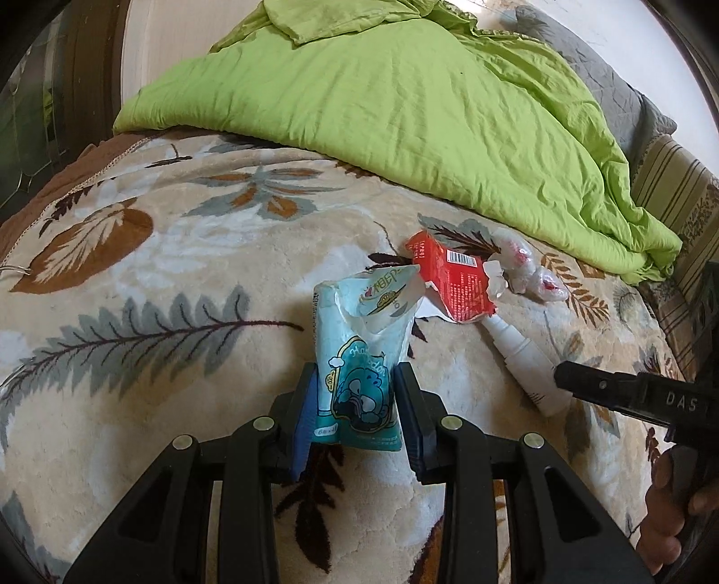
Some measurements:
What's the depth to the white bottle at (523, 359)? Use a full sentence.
From the viewpoint of this photo, the white bottle at (523, 359) is 17.1 centimetres away.
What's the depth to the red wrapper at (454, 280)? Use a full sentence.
From the viewpoint of this photo, the red wrapper at (454, 280) is 23.0 centimetres away.
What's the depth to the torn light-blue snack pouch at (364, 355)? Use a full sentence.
From the viewpoint of this photo, the torn light-blue snack pouch at (364, 355) is 10.5 centimetres away.
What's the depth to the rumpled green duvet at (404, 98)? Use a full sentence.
From the viewpoint of this photo, the rumpled green duvet at (404, 98) is 31.3 centimetres away.
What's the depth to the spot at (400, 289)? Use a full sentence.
From the viewpoint of this photo, the spot at (400, 289) is 11.1 centimetres away.
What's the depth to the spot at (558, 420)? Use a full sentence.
From the viewpoint of this photo, the spot at (558, 420) is 16.3 centimetres away.
